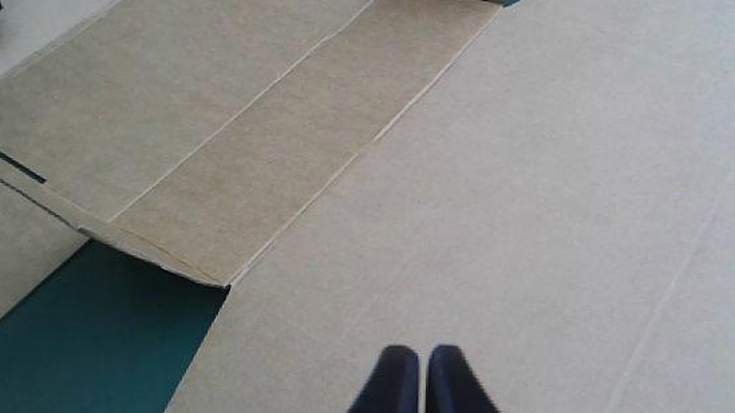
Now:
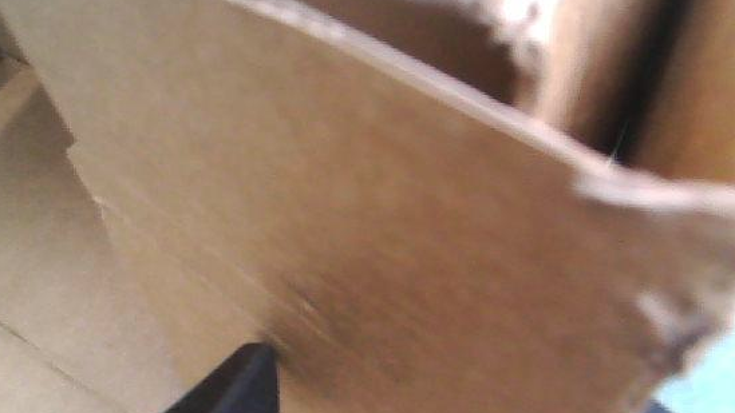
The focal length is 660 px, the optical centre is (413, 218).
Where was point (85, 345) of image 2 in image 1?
[315, 147]
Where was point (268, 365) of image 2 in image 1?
on the gripper
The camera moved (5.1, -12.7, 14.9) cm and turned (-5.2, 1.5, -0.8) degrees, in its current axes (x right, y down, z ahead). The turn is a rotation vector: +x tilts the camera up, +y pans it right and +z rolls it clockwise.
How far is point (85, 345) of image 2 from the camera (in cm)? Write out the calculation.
In image 1: (315, 147)
Lens distortion: small
Without the rotation = (315, 147) rotated by (5.2, -1.5, 0.8) degrees = (297, 84)
Parallax in y = 84 - 345 = -261 px
Pixels from centre = 84 - 218 = -134 px
Depth = (focal length · move down - pixels from centre · move ahead) / parallax = (660 · (-12.7) - (-134) · 14.9) / (-261) = (-8382 - (-1996.6)) / (-261) = -6385.4 / (-261) = 24.5 cm
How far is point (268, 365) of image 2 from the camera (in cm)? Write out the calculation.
In image 1: it moves with the camera, so can't triangulate
Depth by eye ≈ 11.0 cm
